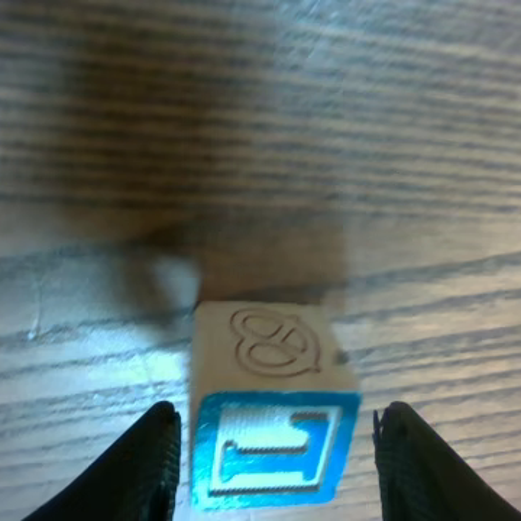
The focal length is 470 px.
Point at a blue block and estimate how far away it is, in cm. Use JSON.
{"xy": [271, 436], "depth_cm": 8.5}
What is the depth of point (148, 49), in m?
0.081
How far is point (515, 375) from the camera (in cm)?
13.2
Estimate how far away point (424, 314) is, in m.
0.117
